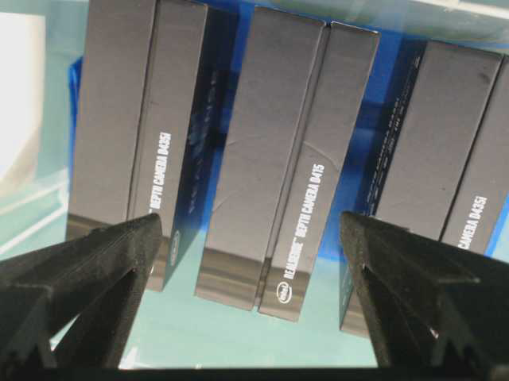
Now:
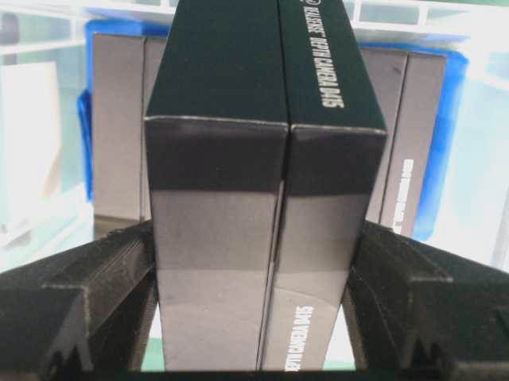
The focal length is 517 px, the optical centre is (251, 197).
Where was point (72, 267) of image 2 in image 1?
on the gripper
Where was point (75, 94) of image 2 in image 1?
[69, 61]
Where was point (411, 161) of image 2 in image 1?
[485, 199]
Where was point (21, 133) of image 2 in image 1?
out of view
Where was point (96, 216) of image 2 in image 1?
[70, 216]
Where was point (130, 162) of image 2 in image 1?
[121, 153]
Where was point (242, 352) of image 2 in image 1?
out of view
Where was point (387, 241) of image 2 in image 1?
on the gripper
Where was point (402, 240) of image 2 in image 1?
on the gripper
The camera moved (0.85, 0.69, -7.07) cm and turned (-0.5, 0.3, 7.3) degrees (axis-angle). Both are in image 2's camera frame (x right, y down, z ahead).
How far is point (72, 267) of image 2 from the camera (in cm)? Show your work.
In image 1: it moves with the camera, so can't triangulate
Depth ≈ 10.2 cm
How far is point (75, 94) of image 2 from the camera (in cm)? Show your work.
In image 1: (69, 61)
Lens distortion: small
Without the rotation = (69, 61) rotated by (0.5, -0.3, -7.3) degrees = (49, 80)
Disparity in x = 49 − 75 = -26 px
Pixels from centre = 49 − 251 = -202 px
Depth = (focal length × move right − pixels from centre × move ahead) ÷ disparity = (517 × 0.85 − (-202) × (-7.07)) ÷ (-26) = (439.45 − 1428.14) ÷ (-26) = -988.69 ÷ (-26) = 38.0 cm
